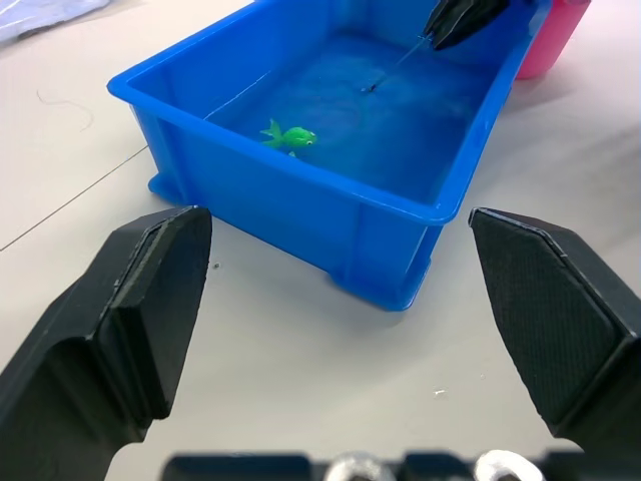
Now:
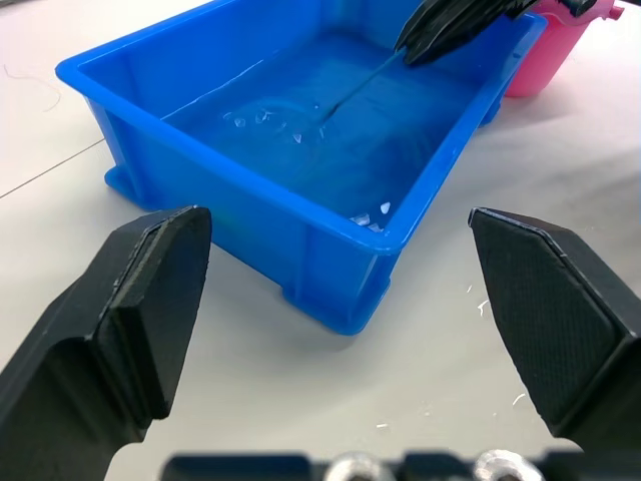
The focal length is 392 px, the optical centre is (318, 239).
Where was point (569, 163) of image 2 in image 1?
[585, 137]
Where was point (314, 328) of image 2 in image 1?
[364, 307]
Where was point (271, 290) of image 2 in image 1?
[319, 276]
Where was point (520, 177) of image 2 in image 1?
[539, 154]
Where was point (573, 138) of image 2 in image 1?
[586, 114]
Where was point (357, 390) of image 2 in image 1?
[411, 361]
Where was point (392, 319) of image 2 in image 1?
[436, 293]
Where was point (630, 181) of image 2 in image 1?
out of view
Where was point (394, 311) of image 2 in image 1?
[436, 286]
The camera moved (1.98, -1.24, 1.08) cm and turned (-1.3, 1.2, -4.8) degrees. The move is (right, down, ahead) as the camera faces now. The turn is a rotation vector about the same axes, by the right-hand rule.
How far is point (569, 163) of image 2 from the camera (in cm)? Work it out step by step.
In image 1: (585, 137)
Lens distortion: too large to triangulate
Depth by eye ≈ 32.3 cm
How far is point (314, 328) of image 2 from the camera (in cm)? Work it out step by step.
In image 1: (364, 307)
Lens distortion: small
Corrected for the turn = (364, 307) rotated by (1.3, -1.2, 4.8) degrees = (350, 301)
Shift in x = 350 - 314 = 36 px
Pixels from centre = 350 - 318 = 32 px
Depth = (focal length * move right - pixels from centre * move ahead) / shift = (392 * 1.98 - 32 * 1.08) / 36 = (776.16 - 34.56) / 36 = 741.6 / 36 = 20.6 cm
